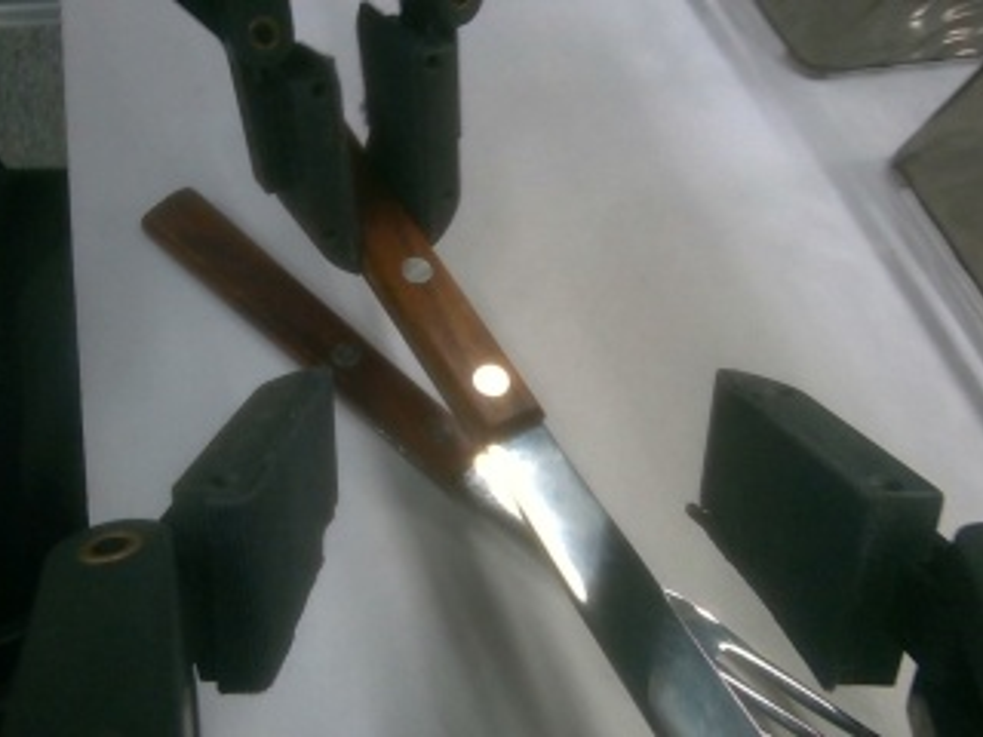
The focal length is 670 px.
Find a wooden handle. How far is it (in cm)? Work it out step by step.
Position in the image: (185, 222)
Endpoints: (161, 203), (466, 470)
Apparent size = sqrt((466 - 161)^2 + (470 - 203)^2) = 405 px
Actual size: about 9.7 cm
Distance = focal length * actual size / apparent size = 670 * 9.7 / 405 = 16.0 cm
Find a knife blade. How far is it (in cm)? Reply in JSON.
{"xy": [520, 474], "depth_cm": 11.6}
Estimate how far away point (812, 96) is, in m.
0.23
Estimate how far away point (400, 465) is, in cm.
15.0
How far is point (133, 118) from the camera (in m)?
0.18
